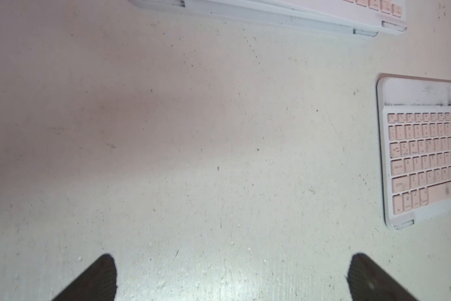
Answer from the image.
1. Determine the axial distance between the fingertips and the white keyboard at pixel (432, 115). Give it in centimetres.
approx. 21.8 cm
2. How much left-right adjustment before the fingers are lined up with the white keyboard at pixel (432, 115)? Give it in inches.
right: 9.7 in
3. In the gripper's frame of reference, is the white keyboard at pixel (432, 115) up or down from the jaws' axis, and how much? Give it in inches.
down: 1.6 in
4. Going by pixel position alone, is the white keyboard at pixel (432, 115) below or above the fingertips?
above
